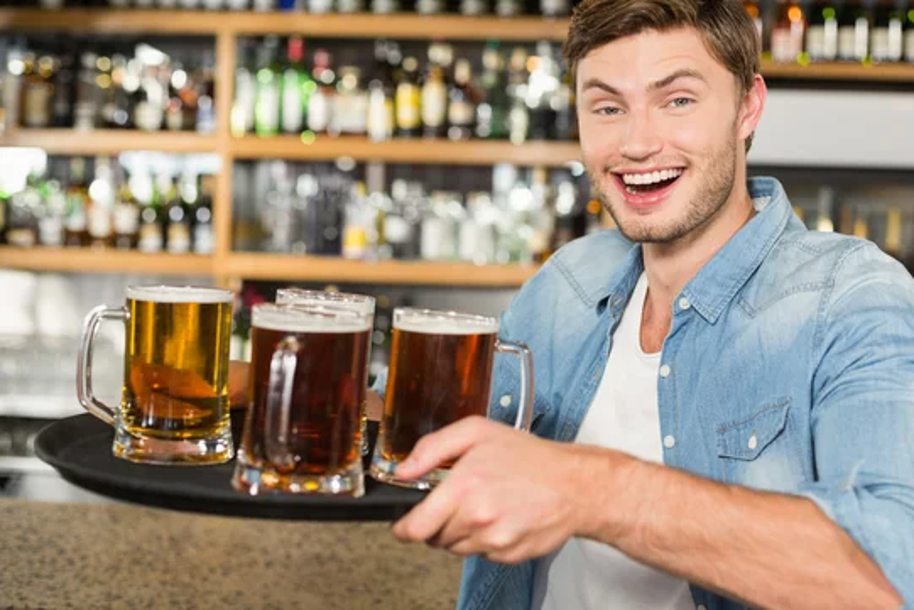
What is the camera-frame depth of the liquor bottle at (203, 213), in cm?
352.3
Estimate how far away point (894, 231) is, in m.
3.387
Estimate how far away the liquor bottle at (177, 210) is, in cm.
355.7
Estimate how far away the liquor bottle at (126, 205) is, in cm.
345.9
